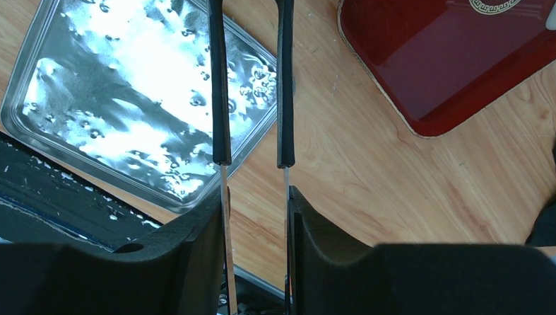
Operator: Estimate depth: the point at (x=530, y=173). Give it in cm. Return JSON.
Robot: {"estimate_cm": 35.6}
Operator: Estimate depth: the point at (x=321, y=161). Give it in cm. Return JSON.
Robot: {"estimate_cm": 31.3}
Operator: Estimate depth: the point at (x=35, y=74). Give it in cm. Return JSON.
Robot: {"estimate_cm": 23.1}
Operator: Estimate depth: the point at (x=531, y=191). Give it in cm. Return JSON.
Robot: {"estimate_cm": 37.4}
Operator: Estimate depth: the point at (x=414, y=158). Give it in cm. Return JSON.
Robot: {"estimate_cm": 32.5}
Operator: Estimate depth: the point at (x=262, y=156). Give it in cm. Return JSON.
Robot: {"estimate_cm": 30.1}
